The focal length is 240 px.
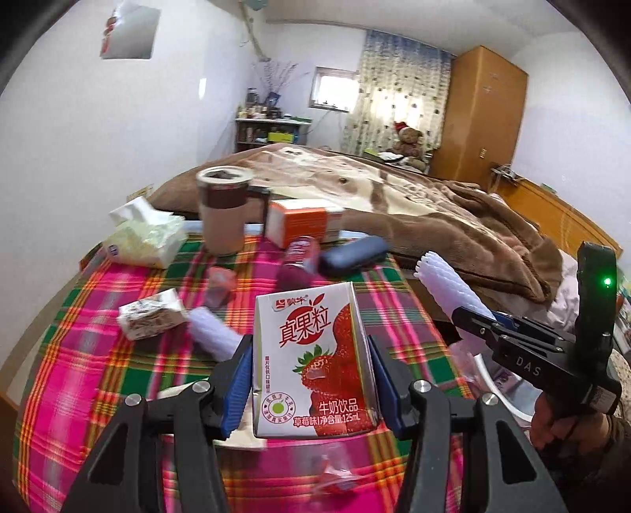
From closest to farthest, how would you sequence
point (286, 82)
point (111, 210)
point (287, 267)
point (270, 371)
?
point (270, 371) → point (287, 267) → point (111, 210) → point (286, 82)

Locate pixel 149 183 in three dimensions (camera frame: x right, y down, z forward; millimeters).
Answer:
(-1052, -603, 1216)

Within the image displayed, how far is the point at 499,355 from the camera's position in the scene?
123 mm

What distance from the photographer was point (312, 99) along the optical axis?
2143mm

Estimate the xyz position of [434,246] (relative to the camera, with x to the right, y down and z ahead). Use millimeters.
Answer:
(361, -93, 657)

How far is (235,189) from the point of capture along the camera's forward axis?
32.0 cm

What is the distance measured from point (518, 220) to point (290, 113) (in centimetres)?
243.0

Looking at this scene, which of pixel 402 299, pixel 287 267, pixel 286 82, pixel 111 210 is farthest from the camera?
pixel 286 82

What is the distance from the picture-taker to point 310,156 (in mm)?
1506

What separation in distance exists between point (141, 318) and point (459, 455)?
1.207ft

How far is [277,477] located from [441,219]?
0.895 m

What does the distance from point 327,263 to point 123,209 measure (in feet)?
1.192

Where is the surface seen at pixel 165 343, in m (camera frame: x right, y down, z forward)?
(-0.171, 0.076, 0.237)

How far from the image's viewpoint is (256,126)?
2119 mm

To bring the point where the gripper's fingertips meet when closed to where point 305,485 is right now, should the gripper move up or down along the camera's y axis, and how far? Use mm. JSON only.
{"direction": "down", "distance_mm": 140}

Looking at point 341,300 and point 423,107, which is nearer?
point 341,300

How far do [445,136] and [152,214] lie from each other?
8.505 ft

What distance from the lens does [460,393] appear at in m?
0.236

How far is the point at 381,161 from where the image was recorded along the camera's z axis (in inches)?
82.82

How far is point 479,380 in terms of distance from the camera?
0.258m

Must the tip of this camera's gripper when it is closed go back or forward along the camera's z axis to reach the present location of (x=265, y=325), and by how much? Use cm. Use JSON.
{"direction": "back", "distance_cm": 2.0}

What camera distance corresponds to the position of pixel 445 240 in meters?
0.660

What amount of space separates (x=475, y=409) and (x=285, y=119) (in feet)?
8.723

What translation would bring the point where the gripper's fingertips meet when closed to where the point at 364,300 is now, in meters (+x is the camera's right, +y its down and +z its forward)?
(0.075, 0.000, 0.219)

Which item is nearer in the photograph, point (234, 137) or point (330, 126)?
point (234, 137)

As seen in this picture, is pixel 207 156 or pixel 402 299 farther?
pixel 207 156

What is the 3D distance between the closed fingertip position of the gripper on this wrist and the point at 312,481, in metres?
0.140
